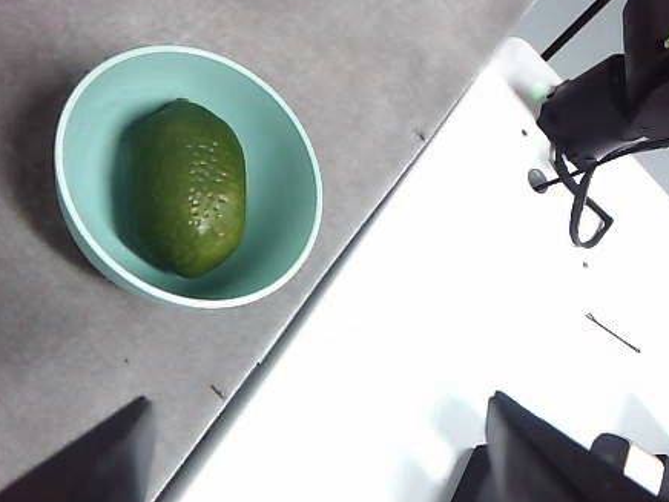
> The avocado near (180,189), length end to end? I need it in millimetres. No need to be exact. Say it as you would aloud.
eighty-four millimetres
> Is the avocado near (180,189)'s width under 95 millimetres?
yes
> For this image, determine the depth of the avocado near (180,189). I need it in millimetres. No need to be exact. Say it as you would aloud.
two hundred ninety-seven millimetres
